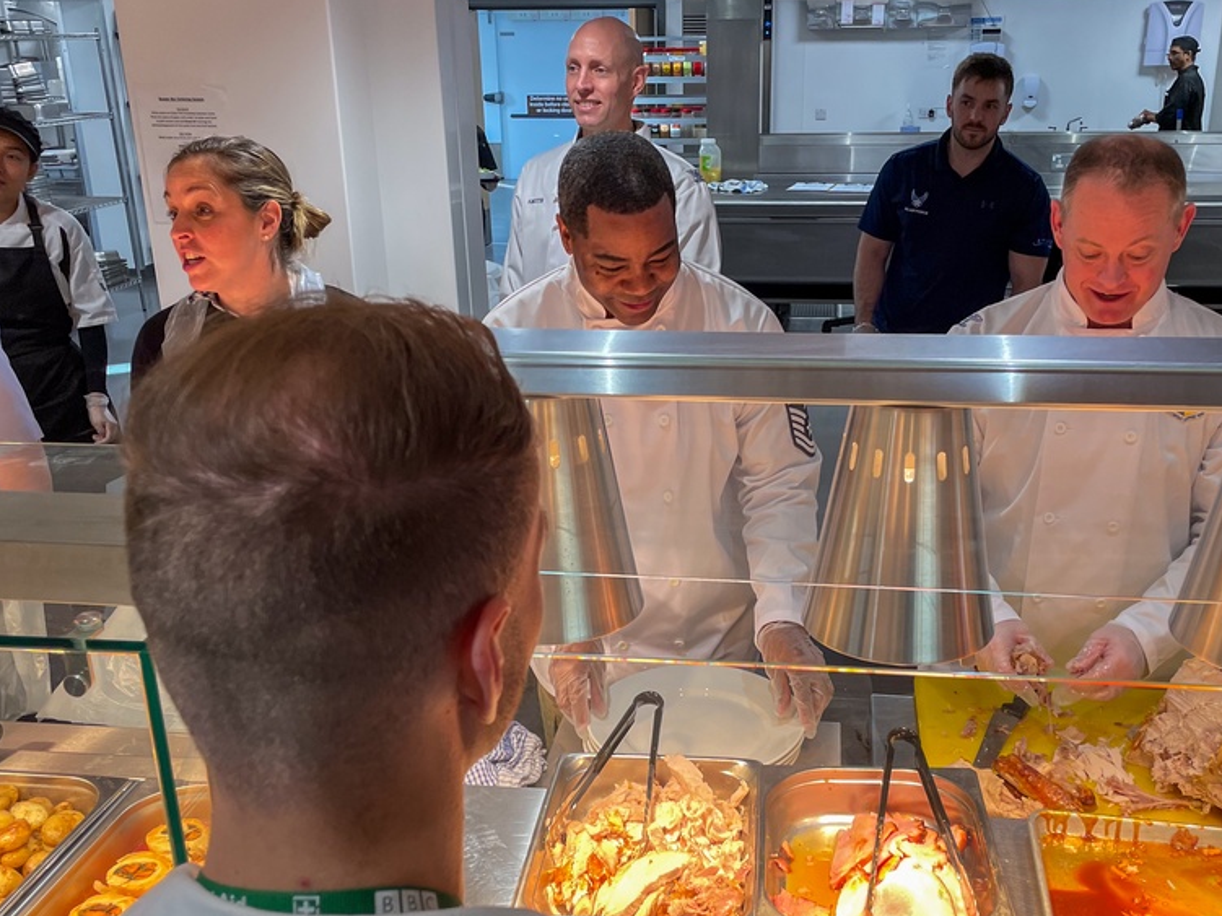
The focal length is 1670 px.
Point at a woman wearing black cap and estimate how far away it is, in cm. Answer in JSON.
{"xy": [30, 279], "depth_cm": 437.2}
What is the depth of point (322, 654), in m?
1.138
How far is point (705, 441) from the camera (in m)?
2.570
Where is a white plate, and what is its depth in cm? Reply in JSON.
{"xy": [703, 716], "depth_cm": 202.8}
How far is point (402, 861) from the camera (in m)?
1.181
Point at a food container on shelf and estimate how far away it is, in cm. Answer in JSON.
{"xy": [835, 812], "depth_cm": 193.8}
